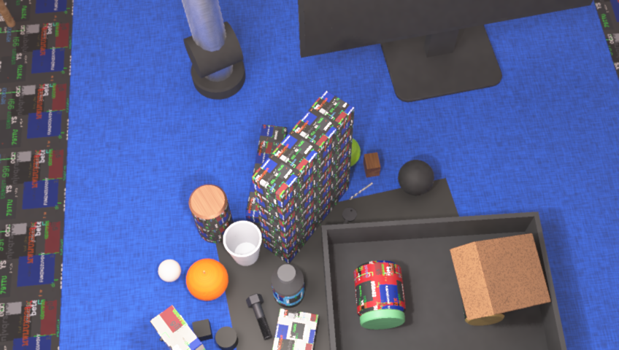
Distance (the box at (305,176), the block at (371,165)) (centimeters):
29
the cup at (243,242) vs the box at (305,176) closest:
box
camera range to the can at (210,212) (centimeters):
135
